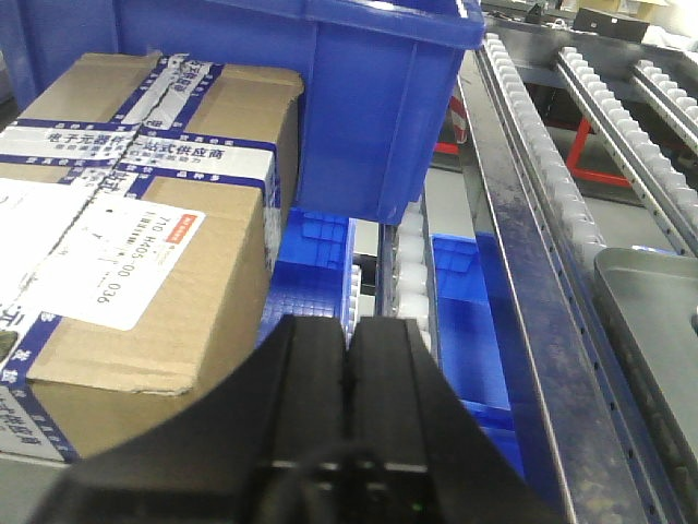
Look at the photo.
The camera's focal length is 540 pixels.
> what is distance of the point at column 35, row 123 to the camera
Approx. 29.7 cm.
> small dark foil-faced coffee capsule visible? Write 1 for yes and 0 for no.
0
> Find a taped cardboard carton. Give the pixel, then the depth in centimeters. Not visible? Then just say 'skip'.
column 165, row 218, 25.7 cm
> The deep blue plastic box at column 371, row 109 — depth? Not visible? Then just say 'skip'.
Approx. 38.5 cm.
